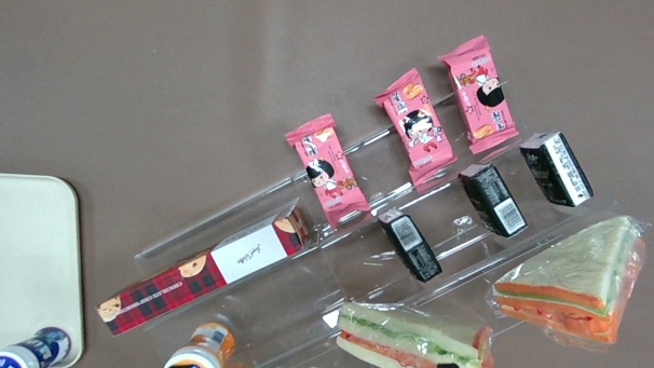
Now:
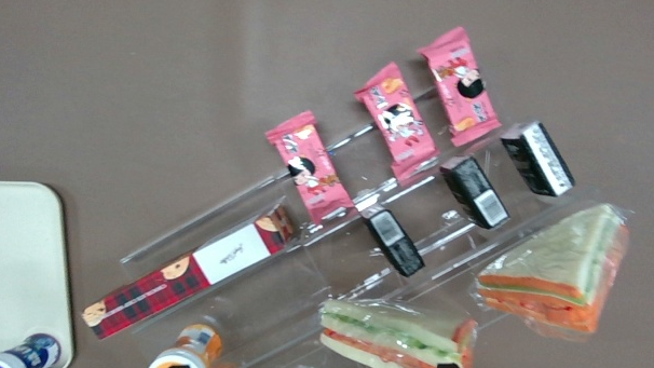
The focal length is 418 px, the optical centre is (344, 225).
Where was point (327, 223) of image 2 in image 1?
[343, 226]
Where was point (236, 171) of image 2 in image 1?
[253, 171]
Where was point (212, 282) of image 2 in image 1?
[228, 281]
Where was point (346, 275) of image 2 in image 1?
[361, 279]
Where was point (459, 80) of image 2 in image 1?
[479, 88]
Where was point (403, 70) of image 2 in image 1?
[423, 76]
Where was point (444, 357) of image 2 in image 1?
[465, 364]
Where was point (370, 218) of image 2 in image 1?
[390, 223]
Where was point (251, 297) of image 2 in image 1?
[264, 297]
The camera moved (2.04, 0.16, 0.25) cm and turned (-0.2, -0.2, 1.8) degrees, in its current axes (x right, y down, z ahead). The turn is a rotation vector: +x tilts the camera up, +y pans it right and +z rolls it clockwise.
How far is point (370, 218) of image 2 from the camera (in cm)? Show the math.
Same point in image 1: (390, 223)
Lens distortion: small
With the camera's turn undone = (390, 223) rotated by (0.2, 0.2, -1.8) degrees = (391, 220)
Disparity in x = 391 - 370 = 21 px
Pixels from centre = 391 - 344 = 47 px
Depth = (focal length × move right - pixels from centre × move ahead) / disparity = (418 × 2.04 - 47 × 0.25) / 21 = (852.72 - 11.75) / 21 = 840.97 / 21 = 40.0 cm
